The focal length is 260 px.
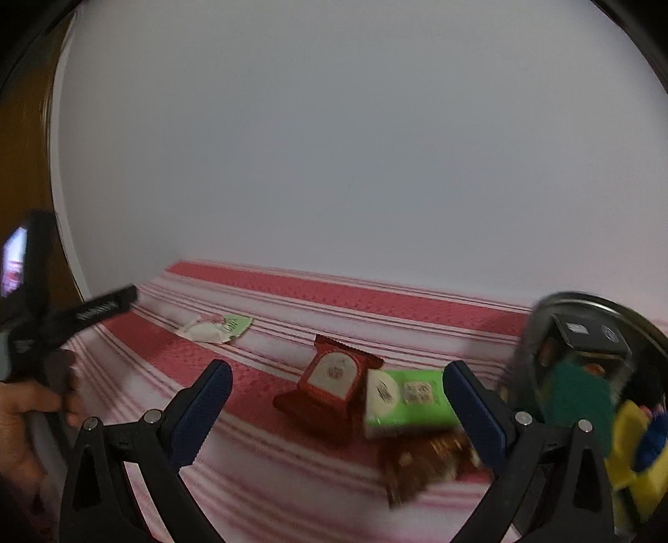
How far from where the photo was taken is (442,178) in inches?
10.56

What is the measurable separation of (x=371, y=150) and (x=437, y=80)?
5.01 inches

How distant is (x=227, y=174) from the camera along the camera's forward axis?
35.4 centimetres

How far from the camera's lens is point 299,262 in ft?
1.303

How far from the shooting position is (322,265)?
15.15 inches

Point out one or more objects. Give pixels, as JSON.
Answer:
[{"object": "dark box", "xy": [589, 334]}, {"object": "red snack packet", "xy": [329, 378]}, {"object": "striped tablecloth", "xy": [267, 334]}, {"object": "metal bowl", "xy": [585, 299]}, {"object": "brown packet", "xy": [425, 459]}]

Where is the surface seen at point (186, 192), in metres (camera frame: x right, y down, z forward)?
(-0.273, -0.173, 0.396)

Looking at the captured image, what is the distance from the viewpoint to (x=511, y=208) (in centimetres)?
25.3

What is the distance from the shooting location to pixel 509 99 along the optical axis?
0.628 ft

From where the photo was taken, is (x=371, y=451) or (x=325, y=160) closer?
(x=371, y=451)

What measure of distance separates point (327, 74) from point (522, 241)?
0.326 metres

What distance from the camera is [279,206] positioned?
0.357m

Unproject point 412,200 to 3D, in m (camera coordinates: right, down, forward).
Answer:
(0.093, -0.105, 0.294)

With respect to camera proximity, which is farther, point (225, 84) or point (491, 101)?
point (225, 84)

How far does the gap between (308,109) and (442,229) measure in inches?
9.06

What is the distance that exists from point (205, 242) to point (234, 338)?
0.844ft

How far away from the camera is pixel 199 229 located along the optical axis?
43.0 cm
